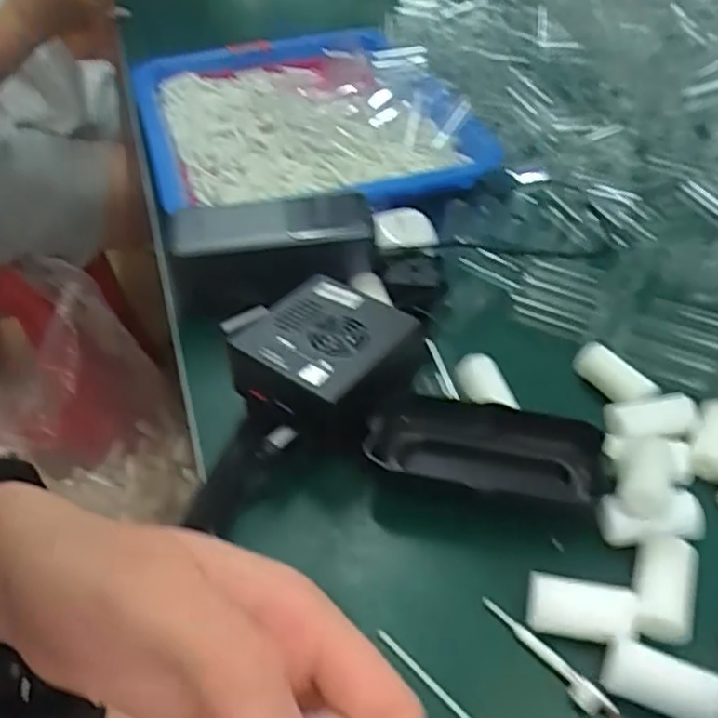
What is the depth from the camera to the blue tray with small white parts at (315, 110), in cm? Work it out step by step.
Edges: (154, 182), (493, 135)
Real size parallel to the image plane ≈ 30.5 cm
Size in pixels = sqrt((493 - 154)^2 + (182 - 135)^2) = 342 px
Focal length ≈ 700 px
Distance from the camera = focal length * real size / size in pixels = 700 * 30.5 / 342 = 62.4 cm
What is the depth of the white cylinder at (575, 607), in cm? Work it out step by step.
Edges: (527, 599), (636, 618)
Real size parallel to the image plane ≈ 4.6 cm
Size in pixels = sqrt((636 - 527)^2 + (618 - 599)^2) = 111 px
Distance from the camera = focal length * real size / size in pixels = 700 * 4.6 / 111 = 29.0 cm
